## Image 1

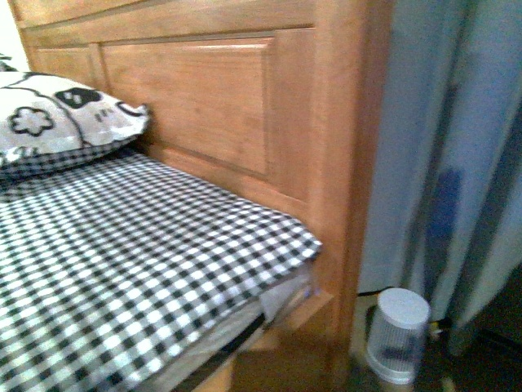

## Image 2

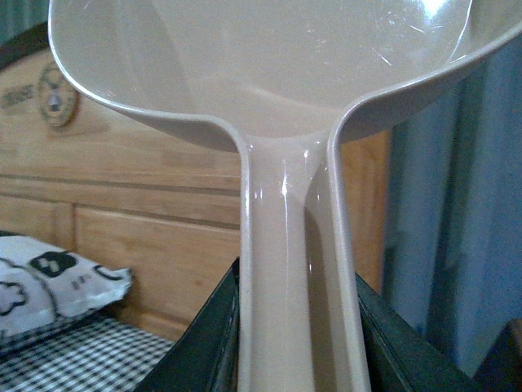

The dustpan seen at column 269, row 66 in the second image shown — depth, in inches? 7.3 inches.
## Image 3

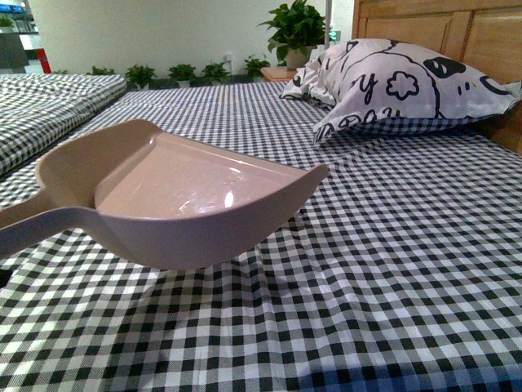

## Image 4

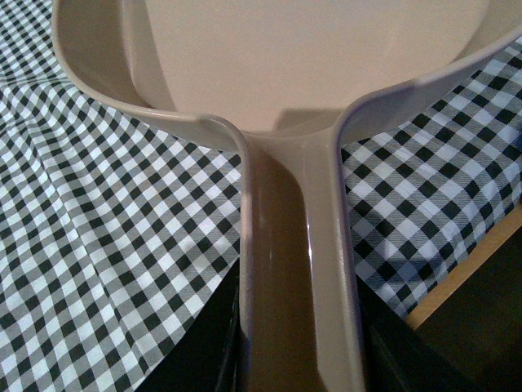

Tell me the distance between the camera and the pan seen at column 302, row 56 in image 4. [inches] 6.9 inches.
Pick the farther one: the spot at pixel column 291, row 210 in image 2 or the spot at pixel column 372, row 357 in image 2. The spot at pixel column 291, row 210 in image 2.
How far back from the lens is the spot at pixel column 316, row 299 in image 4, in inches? 3.3 inches.
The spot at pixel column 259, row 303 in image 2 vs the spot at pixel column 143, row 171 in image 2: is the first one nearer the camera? Yes.
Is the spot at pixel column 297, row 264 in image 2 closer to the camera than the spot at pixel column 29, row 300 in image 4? Yes.
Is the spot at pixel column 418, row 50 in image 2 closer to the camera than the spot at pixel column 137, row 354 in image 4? Yes.
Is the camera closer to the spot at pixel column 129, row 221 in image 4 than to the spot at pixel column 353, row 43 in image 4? No.
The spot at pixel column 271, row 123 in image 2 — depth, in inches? 6.9 inches.
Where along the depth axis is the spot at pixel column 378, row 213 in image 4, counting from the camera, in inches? 8.9 inches.
